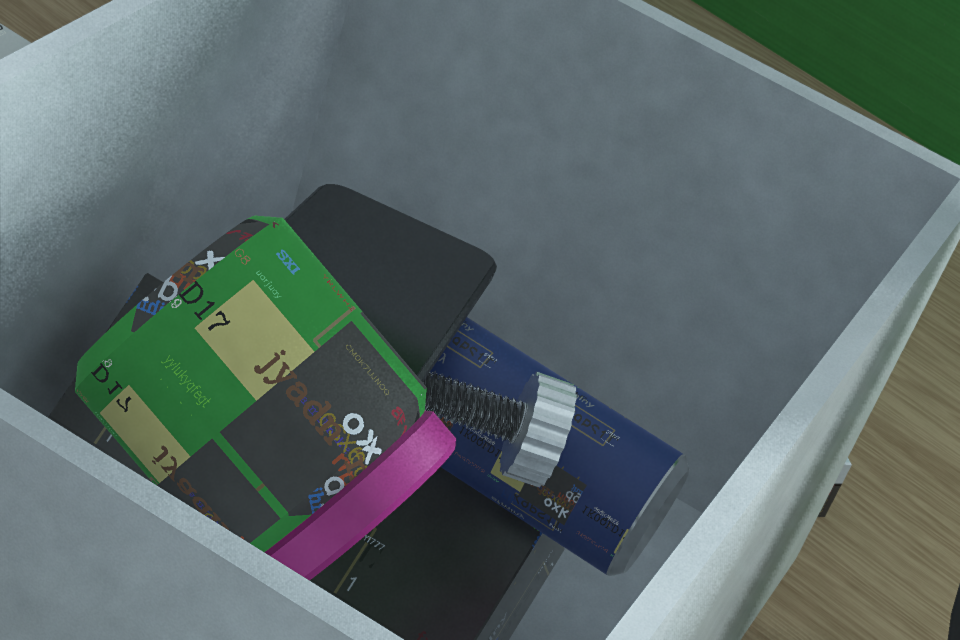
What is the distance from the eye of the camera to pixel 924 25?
4.291 feet

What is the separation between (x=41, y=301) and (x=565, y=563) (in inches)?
10.29

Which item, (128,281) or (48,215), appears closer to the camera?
(48,215)

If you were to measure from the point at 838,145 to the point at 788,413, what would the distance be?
0.208 metres

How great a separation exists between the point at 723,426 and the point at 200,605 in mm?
420

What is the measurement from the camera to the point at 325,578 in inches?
32.06

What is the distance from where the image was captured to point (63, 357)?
2.902ft

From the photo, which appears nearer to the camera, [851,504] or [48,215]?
[48,215]

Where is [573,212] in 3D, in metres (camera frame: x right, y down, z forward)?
(0.042, -0.048, 0.955)

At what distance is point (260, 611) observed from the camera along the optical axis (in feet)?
1.912

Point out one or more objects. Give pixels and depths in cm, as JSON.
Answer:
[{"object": "jar", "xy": [266, 399], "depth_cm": 61.8}]

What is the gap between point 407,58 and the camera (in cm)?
96.1

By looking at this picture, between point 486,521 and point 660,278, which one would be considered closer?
point 486,521

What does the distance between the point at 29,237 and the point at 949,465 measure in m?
0.507

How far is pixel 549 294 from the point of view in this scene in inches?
38.64

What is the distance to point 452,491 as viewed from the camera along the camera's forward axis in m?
0.819

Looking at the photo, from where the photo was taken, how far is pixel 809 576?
0.986m

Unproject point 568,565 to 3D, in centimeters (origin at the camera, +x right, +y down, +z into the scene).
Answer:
(3.9, 10.9, 94.2)
